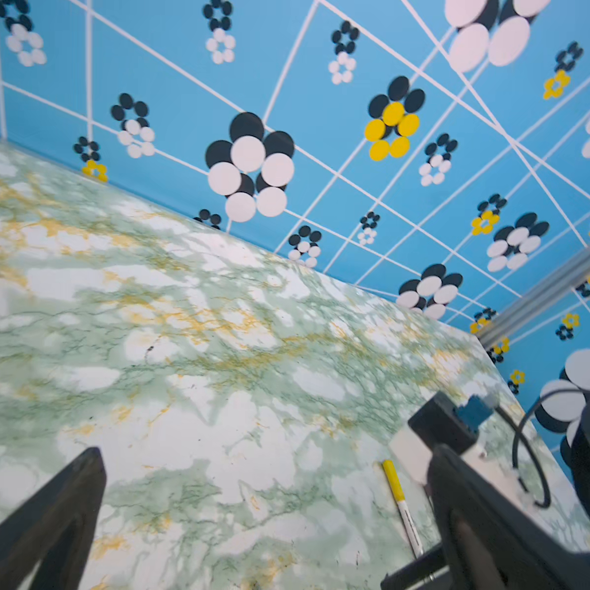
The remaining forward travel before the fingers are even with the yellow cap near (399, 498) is 6.7 in.
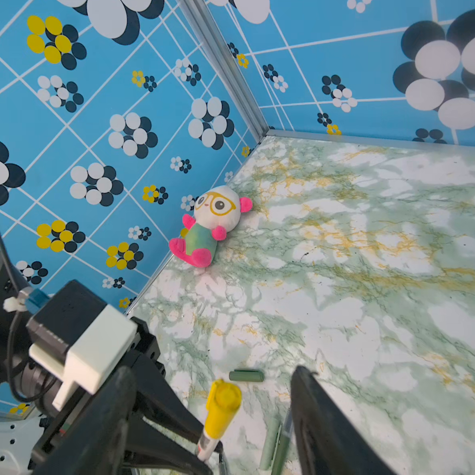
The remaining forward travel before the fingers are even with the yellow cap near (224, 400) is 0.4 in.
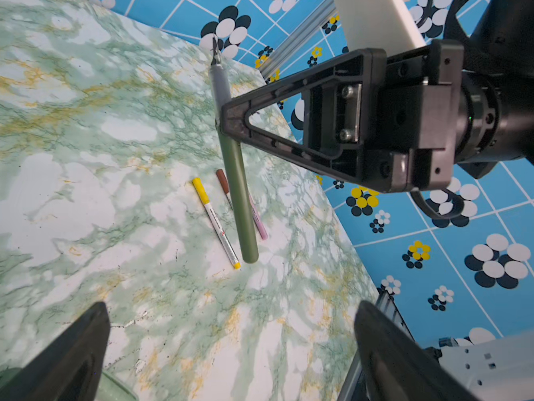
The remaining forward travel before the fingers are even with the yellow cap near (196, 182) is 11.6 in.
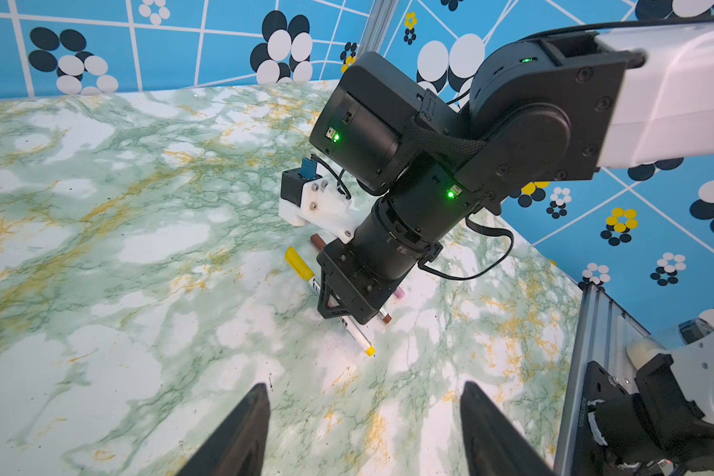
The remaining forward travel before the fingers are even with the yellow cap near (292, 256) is 8.6 in.
